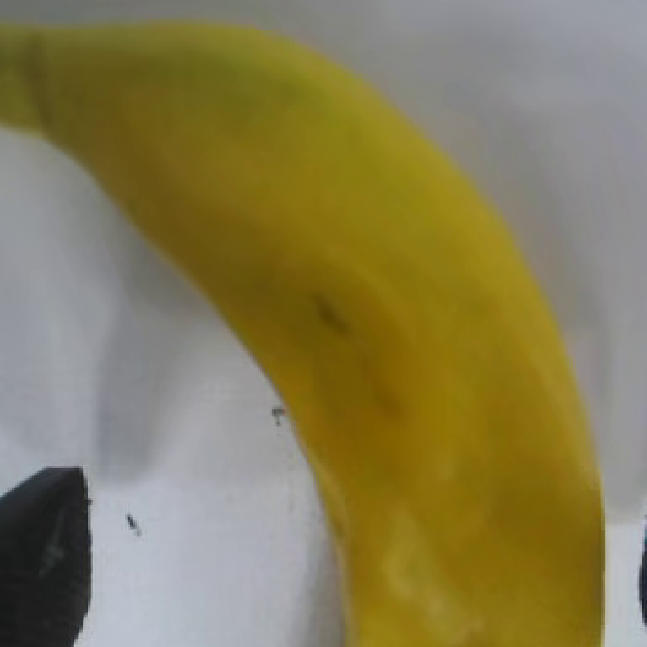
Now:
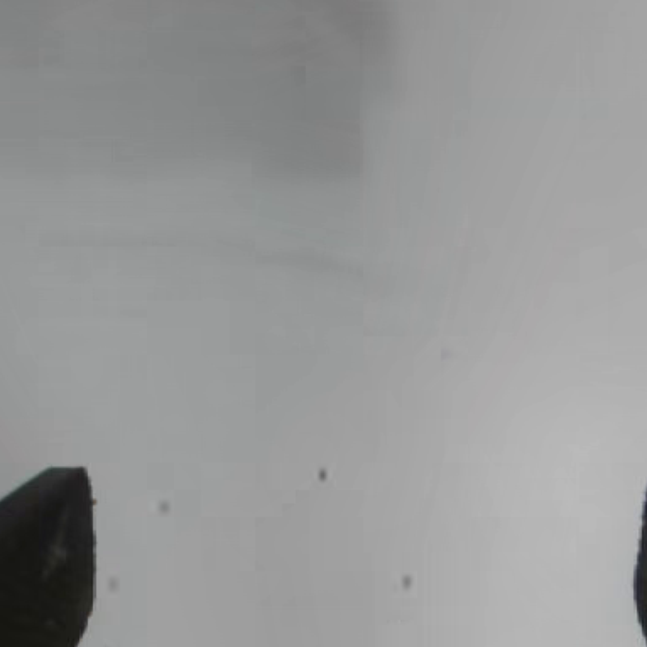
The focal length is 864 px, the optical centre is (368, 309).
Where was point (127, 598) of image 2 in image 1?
[126, 506]
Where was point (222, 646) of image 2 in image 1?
[264, 639]
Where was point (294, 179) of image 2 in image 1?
out of view
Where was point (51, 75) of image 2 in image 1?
out of view
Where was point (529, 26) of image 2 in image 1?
out of view
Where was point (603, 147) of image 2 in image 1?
out of view
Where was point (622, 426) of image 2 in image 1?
out of view
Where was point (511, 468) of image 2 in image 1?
out of view
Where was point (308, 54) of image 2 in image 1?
out of view
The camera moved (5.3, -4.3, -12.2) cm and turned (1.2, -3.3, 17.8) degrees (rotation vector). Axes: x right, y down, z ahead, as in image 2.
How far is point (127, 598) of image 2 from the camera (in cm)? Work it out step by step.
In image 1: (126, 506)
Lens distortion: small
Without the rotation = (126, 506) rotated by (-1.2, 3.3, -17.8) degrees = (251, 579)
Parallax in x = 251 - 127 = 124 px
Pixels from centre = 251 - 368 = -117 px
Depth = (focal length * move right - pixels from centre * move ahead) / parallax = (864 * 5.3 - (-117) * (-12.2)) / 124 = (4579.2 - 1427.4) / 124 = 3151.8 / 124 = 25.4 cm
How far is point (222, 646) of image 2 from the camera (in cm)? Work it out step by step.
In image 1: (264, 639)
Lens distortion: small
Without the rotation = (264, 639) rotated by (-1.2, 3.3, -17.8) degrees = (422, 667)
Parallax in x = 422 - 222 = 200 px
Pixels from centre = 422 - 368 = 54 px
Depth = (focal length * move right - pixels from centre * move ahead) / parallax = (864 * 5.3 - 54 * (-12.2)) / 200 = (4579.2 - (-658.8)) / 200 = 5238 / 200 = 26.2 cm
